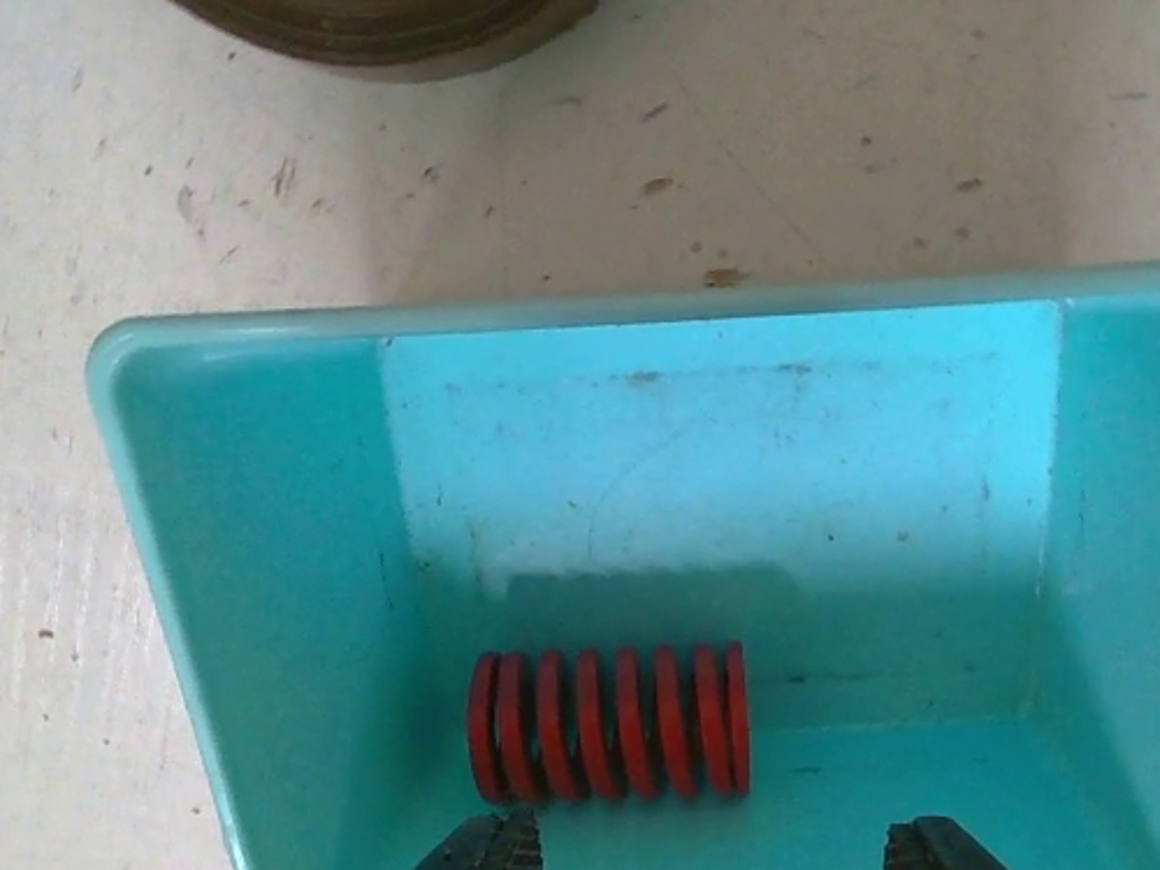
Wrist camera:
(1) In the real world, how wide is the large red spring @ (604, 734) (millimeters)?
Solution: 25 millimeters.
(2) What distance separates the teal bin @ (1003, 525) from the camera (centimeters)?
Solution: 18.0 centimeters.
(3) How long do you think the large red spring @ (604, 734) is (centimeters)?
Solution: 5.4 centimeters.
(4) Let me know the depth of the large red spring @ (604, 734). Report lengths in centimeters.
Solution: 17.5 centimeters.
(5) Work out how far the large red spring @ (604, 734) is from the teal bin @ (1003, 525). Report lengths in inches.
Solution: 3.5 inches.
